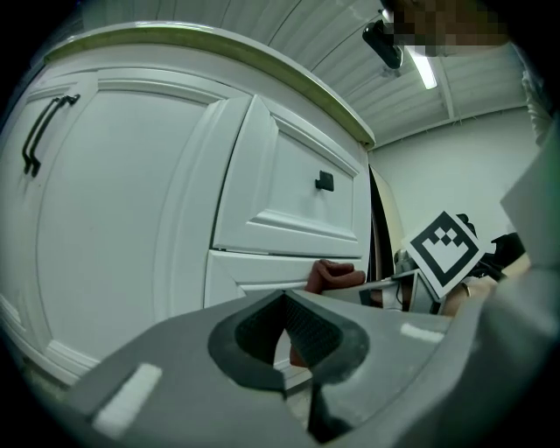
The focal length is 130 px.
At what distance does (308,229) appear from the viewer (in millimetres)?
184

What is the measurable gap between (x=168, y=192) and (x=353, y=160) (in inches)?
13.62

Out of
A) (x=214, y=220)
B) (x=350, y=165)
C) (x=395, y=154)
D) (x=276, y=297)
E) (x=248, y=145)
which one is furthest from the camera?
(x=395, y=154)

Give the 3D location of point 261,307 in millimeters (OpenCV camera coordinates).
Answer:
(-13, 55, 78)

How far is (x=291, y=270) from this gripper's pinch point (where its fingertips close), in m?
0.055

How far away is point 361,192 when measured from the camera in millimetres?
283

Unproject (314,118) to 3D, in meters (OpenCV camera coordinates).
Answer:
(0.070, -0.216, 0.222)

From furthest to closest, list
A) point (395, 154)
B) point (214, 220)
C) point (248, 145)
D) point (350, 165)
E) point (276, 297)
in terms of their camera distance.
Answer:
point (395, 154)
point (350, 165)
point (248, 145)
point (214, 220)
point (276, 297)

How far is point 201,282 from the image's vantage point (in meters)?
0.113

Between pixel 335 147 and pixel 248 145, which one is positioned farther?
pixel 335 147

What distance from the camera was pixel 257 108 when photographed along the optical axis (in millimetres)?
152

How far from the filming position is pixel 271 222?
0.155 meters

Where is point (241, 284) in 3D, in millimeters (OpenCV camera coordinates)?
(-42, 65, 130)

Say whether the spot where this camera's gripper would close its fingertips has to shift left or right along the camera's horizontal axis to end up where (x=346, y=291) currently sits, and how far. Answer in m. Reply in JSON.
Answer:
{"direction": "right", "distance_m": 0.071}

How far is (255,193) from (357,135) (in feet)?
1.162

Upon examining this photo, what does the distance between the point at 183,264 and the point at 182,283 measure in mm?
18

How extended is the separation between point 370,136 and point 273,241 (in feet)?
1.310

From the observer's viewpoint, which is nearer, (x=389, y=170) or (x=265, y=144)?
(x=265, y=144)

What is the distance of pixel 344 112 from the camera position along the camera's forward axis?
240mm

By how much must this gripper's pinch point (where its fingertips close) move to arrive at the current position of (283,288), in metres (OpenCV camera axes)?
(-0.005, 0.027, 0.044)

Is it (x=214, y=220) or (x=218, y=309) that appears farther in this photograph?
(x=214, y=220)

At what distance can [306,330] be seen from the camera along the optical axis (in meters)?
0.075

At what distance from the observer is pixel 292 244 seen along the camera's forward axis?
168mm

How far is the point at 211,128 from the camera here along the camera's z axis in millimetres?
125

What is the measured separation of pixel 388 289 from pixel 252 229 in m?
0.160

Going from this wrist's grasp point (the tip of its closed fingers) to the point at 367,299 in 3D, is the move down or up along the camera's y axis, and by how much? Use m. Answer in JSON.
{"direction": "down", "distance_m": 0.030}

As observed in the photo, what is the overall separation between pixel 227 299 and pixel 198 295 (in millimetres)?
30
